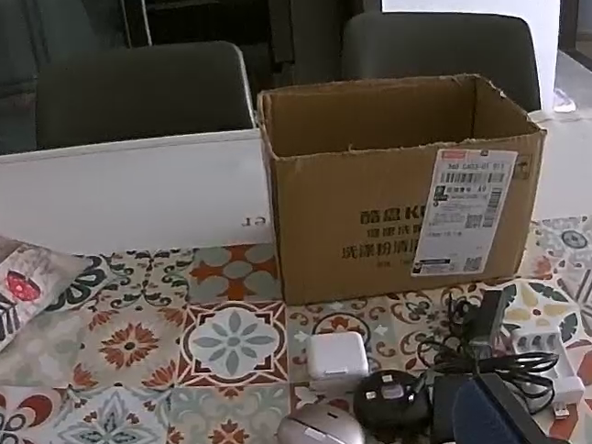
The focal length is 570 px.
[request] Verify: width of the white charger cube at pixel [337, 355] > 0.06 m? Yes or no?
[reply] no
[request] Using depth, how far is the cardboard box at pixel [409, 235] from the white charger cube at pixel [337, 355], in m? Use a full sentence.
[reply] The distance from the cardboard box at pixel [409, 235] to the white charger cube at pixel [337, 355] is 0.123 m.
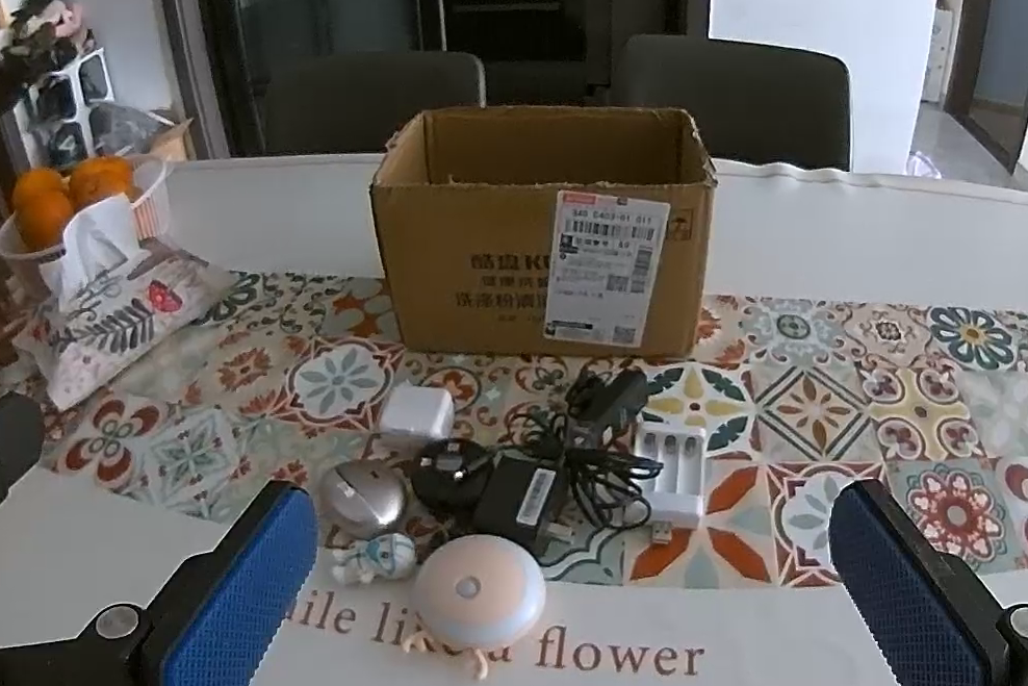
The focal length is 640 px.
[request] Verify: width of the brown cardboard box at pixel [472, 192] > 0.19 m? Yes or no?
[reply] yes
